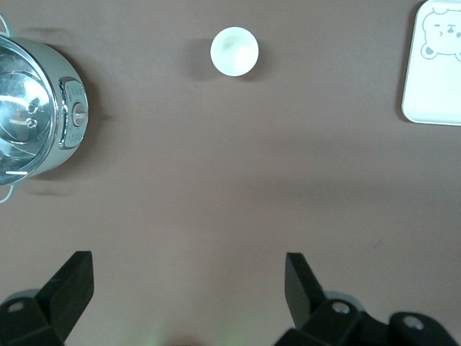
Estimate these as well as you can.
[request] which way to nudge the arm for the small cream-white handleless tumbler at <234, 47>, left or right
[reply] right
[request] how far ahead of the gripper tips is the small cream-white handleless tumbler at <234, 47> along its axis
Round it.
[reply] 40 cm
